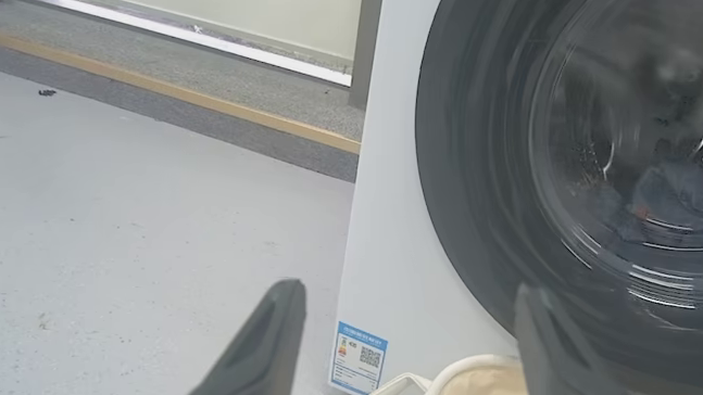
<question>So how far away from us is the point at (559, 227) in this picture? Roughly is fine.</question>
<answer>The distance between the lens and the point at (559, 227) is 463 mm.</answer>
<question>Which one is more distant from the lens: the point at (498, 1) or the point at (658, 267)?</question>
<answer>Comparing the point at (498, 1) with the point at (658, 267), the object at greater depth is the point at (658, 267).</answer>
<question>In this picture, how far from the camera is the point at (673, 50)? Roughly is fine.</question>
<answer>From where the picture was taken, the point at (673, 50) is about 390 mm away.</answer>
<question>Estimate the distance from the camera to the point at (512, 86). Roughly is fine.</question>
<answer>The camera sees the point at (512, 86) at a depth of 421 mm.</answer>
